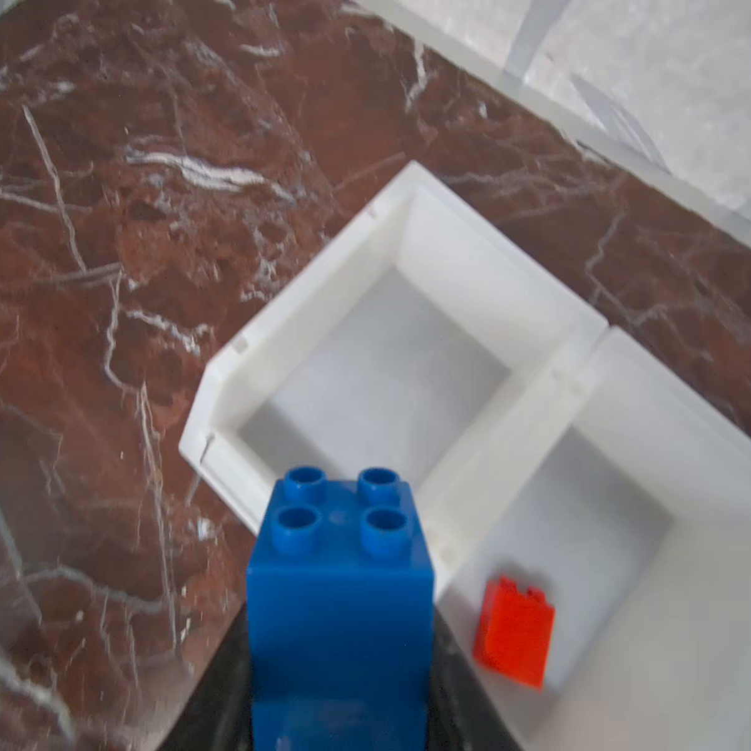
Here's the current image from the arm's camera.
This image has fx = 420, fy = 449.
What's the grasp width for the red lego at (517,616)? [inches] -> 1.4 inches
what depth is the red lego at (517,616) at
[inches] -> 8.6 inches
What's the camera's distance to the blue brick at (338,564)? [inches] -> 2.8 inches
